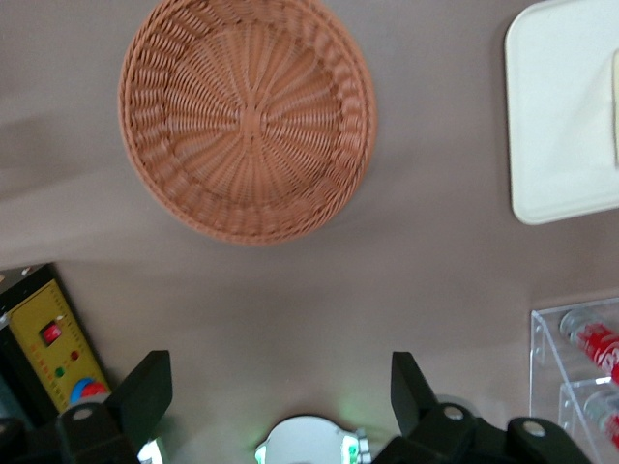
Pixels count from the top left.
From this vantage point, how far off is the point at (206, 40)? Answer in m.
0.429
From this vantage point, how far off is the point at (315, 148)? Answer in m.
0.474
From this vantage point, how far off is the point at (119, 348)? Answer in m.
0.615
From this vantage point, how far off is the point at (91, 69)? Answer in m.
0.456
